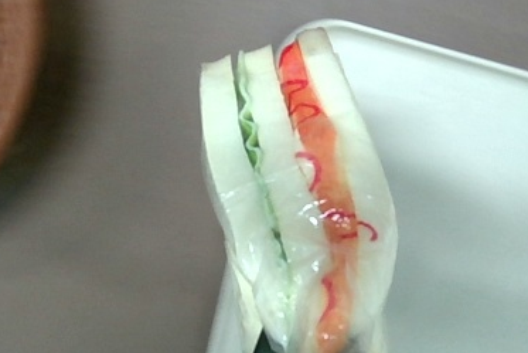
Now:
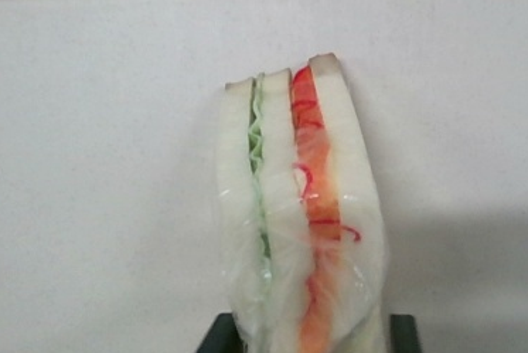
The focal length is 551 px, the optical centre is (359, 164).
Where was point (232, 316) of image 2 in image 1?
on the gripper
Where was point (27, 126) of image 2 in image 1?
[380, 137]
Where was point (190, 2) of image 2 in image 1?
[515, 93]
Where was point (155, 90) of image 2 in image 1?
[471, 142]
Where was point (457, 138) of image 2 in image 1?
out of view
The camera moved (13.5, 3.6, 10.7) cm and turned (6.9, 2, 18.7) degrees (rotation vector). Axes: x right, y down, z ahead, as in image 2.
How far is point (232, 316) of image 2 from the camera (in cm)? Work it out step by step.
In image 1: it moves with the camera, so can't triangulate
Depth by eye ≈ 15.5 cm
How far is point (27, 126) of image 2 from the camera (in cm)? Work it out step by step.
In image 1: (380, 137)
Lens distortion: small
Corrected for the turn = (380, 137) rotated by (-6.9, -2, -18.7) degrees = (362, 200)
Disparity in x = 362 − 27 = 335 px
Pixels from centre = 362 − 359 = 3 px
Depth = (focal length × move right − pixels from centre × move ahead) / disparity = (551 × 13.5 − 3 × 10.7) / 335 = (7438.5 − 32.1) / 335 = 7406.4 / 335 = 22.1 cm
